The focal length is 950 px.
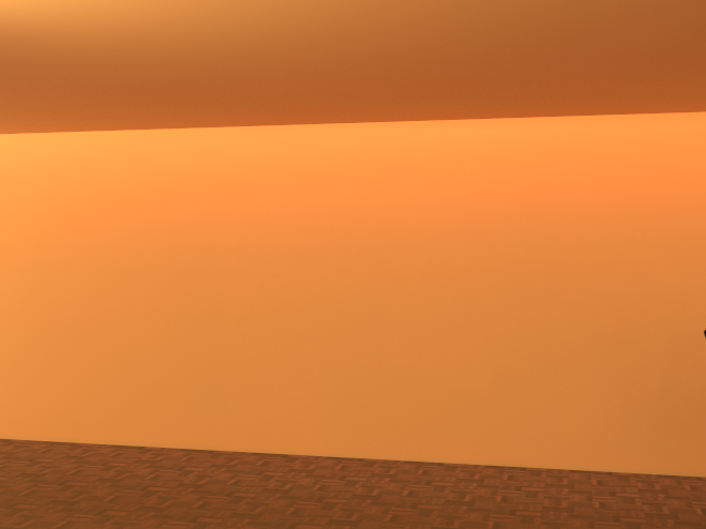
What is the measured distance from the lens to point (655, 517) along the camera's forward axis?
3.91 metres

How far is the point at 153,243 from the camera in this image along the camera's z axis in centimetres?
527

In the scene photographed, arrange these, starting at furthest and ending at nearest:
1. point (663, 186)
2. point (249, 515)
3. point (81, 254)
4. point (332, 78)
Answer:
point (81, 254) > point (663, 186) > point (249, 515) > point (332, 78)

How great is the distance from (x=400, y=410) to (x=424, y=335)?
0.42 metres

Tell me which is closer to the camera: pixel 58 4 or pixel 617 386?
pixel 58 4

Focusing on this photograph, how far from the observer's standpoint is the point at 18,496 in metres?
4.20

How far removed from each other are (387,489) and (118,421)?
179cm

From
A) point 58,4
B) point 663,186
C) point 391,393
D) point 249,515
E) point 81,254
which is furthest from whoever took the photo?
point 81,254

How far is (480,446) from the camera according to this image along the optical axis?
4876 millimetres

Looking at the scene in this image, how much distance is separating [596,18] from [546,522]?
7.01 ft

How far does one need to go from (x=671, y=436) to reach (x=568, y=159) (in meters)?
1.46

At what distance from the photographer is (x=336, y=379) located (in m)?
5.04

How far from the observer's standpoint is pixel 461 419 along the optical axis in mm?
4899

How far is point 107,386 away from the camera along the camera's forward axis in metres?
5.35

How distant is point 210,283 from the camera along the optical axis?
17.1 feet

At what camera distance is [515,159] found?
15.8 ft

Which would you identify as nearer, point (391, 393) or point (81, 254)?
point (391, 393)

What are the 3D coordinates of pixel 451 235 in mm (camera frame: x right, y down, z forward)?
(506, -150, 4902)

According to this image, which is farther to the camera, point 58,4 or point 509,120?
point 509,120

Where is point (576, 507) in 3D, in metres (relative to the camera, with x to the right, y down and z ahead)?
(0.96, 1.05, 4.07)

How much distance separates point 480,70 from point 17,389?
3537mm

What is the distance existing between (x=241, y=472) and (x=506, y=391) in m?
1.40

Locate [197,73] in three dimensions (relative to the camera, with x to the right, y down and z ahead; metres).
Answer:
(-0.54, -0.66, 3.32)
